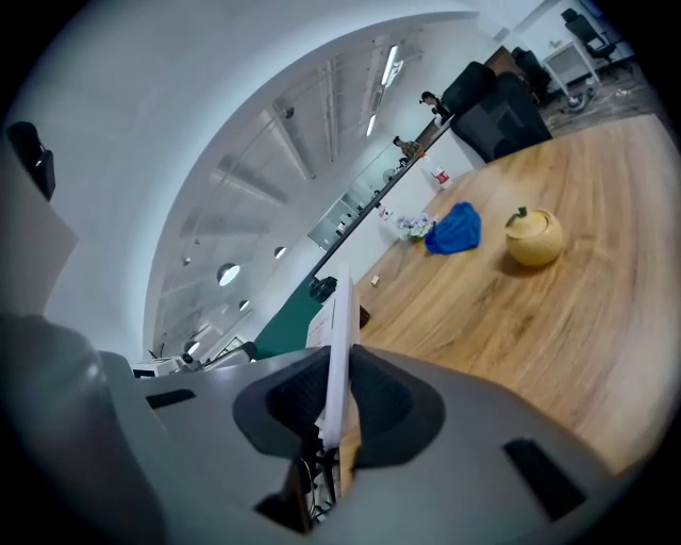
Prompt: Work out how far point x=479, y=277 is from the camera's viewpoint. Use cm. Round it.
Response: I'd estimate 26cm.

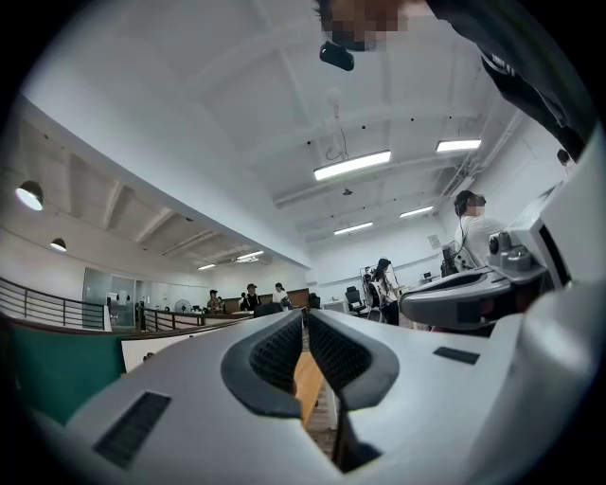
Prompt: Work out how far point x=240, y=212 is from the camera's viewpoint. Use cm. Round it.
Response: I'd estimate 201cm.

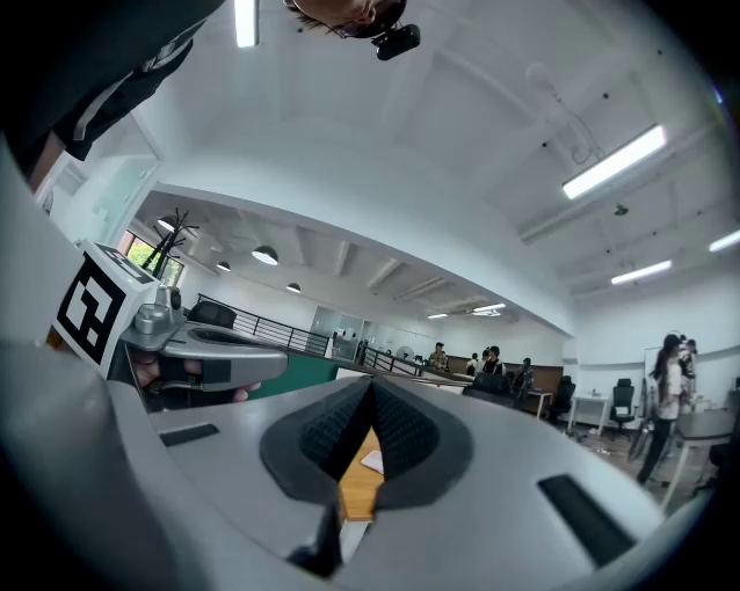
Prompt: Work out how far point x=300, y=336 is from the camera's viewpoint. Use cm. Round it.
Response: I'd estimate 575cm.

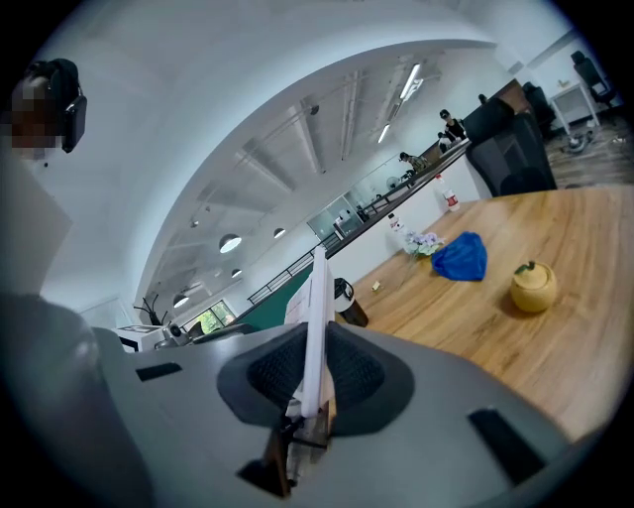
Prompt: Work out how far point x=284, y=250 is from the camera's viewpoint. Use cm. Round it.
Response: I'd estimate 579cm.

